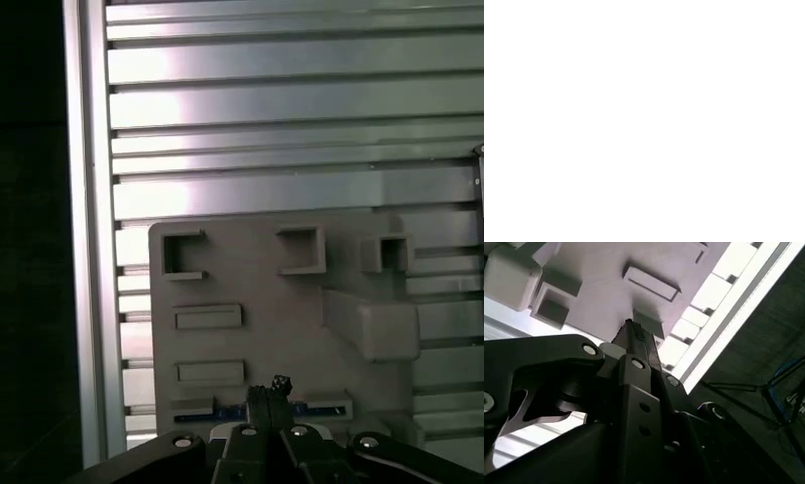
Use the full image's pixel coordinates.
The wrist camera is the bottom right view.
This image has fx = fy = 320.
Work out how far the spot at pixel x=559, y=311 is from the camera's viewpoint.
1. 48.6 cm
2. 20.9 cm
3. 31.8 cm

3

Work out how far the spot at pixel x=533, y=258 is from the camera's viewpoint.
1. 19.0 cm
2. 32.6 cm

1

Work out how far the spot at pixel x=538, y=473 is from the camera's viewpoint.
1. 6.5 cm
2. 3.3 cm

1

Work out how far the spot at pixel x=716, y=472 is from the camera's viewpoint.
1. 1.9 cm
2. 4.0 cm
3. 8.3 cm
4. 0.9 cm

3

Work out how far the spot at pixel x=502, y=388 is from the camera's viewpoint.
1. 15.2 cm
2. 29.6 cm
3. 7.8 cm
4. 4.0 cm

3

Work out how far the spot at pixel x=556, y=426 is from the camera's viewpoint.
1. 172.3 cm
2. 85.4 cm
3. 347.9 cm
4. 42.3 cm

4

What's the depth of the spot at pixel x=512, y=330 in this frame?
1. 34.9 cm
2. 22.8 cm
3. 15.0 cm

1

